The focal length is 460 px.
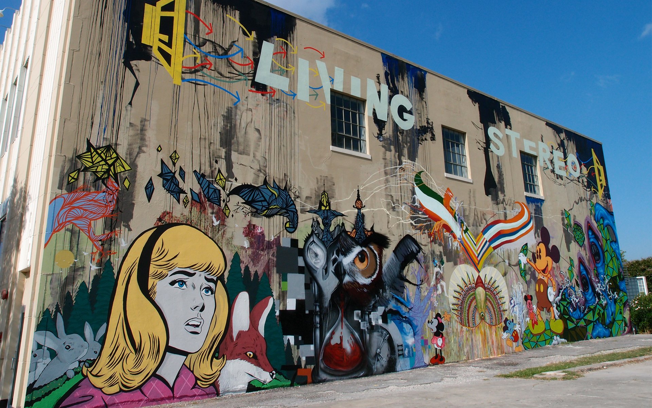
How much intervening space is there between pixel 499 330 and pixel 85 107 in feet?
42.3

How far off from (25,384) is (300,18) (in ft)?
31.7

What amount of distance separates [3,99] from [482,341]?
1504 centimetres

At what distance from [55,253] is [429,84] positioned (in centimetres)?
1136

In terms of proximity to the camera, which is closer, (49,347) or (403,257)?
(49,347)

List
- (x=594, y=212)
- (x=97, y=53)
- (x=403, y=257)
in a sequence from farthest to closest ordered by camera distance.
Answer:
(x=594, y=212)
(x=403, y=257)
(x=97, y=53)

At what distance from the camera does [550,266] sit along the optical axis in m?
16.7

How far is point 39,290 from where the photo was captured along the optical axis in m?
7.24

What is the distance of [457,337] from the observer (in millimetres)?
13070

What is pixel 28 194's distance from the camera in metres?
8.58

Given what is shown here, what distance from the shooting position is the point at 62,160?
7824 mm

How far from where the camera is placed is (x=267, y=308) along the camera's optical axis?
9.56 meters

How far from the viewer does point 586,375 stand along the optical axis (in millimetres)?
9727

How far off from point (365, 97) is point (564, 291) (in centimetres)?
1078

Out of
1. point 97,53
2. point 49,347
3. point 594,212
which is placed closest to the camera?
point 49,347

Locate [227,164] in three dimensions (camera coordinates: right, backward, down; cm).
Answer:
(-209, -966, -84)

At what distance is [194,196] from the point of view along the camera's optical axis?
9109mm

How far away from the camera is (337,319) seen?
10.6 meters

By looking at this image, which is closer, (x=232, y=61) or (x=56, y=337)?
(x=56, y=337)

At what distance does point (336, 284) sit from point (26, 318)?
20.1 ft

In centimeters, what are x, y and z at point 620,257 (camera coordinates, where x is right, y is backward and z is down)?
(1340, -2069, 244)

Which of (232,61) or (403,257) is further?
(403,257)

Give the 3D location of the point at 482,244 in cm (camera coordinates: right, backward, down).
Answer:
(498, -1455, 129)
